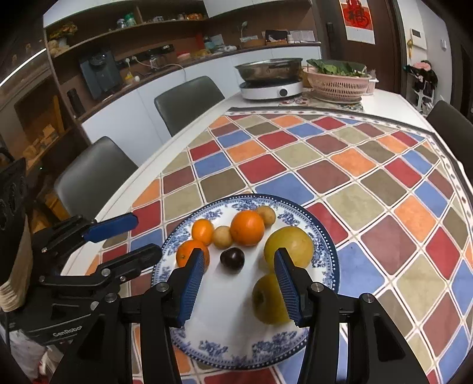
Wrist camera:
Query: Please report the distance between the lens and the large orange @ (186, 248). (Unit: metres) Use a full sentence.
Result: The large orange @ (186, 248) appears at a camera distance of 0.189 metres.
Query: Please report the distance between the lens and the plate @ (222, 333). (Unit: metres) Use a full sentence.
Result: The plate @ (222, 333) appears at a camera distance of 0.147 metres.
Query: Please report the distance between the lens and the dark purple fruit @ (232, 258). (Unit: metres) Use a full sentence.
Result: The dark purple fruit @ (232, 258) appears at a camera distance of 0.182 metres.
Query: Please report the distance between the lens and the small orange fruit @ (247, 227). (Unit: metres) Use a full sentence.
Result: The small orange fruit @ (247, 227) appears at a camera distance of 0.190 metres.
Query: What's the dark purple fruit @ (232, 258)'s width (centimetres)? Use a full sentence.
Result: Measured across, the dark purple fruit @ (232, 258) comes to 2.5 centimetres.
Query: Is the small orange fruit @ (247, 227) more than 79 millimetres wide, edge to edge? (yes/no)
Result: no
